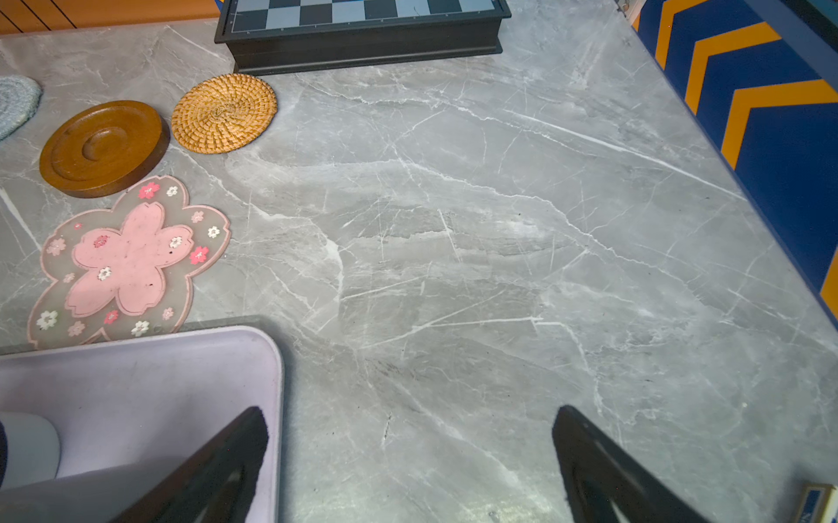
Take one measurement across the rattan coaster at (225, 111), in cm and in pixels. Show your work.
Physical size: about 10.8 cm
Opposite edges: (173, 134), (273, 93)
Size in pixels = sqrt((273 - 173)^2 + (134 - 93)^2) = 108 px
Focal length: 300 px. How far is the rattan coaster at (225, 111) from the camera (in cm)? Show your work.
Distance from the camera = focal length * physical size / size in pixels = 300 * 10.8 / 108 = 30.0 cm
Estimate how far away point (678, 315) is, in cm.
22.5
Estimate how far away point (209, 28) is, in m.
0.380
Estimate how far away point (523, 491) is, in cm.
18.2
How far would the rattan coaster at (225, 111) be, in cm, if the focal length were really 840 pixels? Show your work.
Distance from the camera = focal length * physical size / size in pixels = 840 * 10.8 / 108 = 84.0 cm
